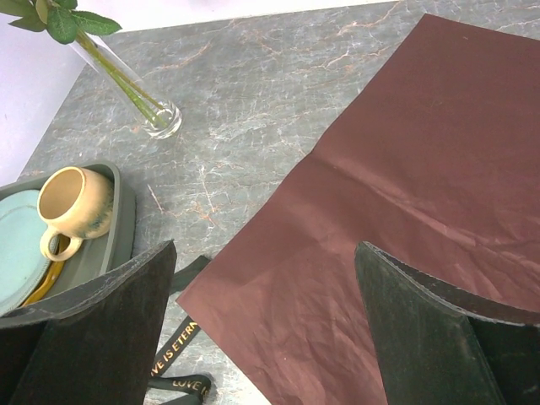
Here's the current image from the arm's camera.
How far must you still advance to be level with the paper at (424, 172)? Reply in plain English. The axial distance from the jaws to the paper at (424, 172) is 20cm.
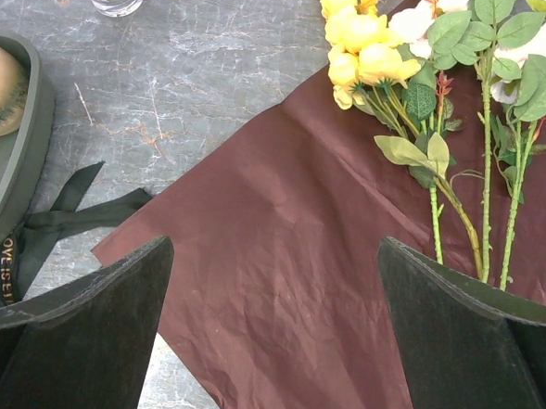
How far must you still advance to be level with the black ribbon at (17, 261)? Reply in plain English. The axial distance from the jaws to the black ribbon at (17, 261) is 11cm.
